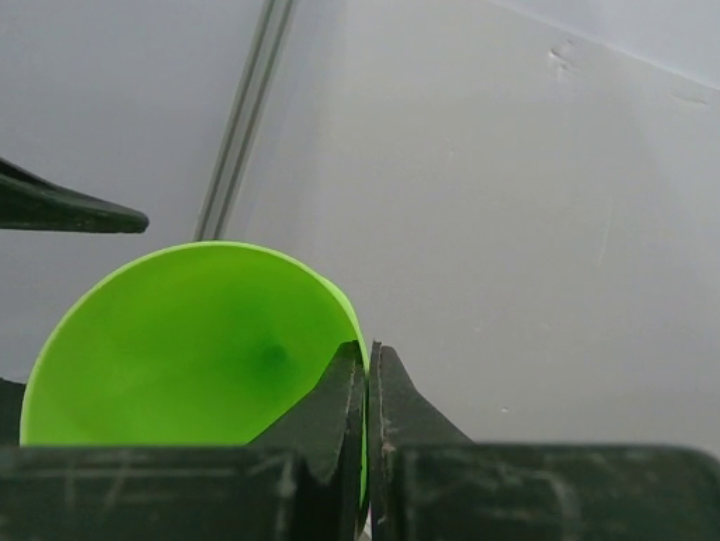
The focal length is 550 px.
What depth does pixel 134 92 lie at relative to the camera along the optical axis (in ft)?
2.111

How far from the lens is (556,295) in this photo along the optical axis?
52.6cm

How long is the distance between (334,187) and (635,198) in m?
0.343

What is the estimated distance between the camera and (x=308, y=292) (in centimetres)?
14.6

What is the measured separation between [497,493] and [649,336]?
511mm

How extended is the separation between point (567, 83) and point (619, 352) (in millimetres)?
252

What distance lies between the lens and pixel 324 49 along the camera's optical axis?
67.8 centimetres

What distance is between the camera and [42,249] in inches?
26.13

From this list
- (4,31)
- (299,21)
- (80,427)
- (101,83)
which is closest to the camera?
(80,427)

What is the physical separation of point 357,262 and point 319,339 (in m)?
0.509

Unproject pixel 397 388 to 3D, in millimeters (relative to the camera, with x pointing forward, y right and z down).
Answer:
(107, 7, 23)

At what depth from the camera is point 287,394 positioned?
18.0 cm

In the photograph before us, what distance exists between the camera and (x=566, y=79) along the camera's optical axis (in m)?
0.510

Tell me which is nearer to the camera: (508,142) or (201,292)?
(201,292)

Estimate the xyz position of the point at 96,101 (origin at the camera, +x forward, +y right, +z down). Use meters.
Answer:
(0.619, -0.291, -0.186)

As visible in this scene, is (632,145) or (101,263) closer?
(632,145)

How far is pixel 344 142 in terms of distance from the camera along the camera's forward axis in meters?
0.670

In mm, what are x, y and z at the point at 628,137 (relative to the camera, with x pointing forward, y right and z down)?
(480, 236, -117)

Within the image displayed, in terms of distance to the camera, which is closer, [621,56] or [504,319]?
[621,56]

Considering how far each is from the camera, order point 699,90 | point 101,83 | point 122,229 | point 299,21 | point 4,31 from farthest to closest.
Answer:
point 299,21
point 101,83
point 4,31
point 699,90
point 122,229

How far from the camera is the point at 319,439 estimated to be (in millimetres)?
83

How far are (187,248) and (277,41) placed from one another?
643 millimetres

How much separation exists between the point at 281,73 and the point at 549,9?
13.67 inches
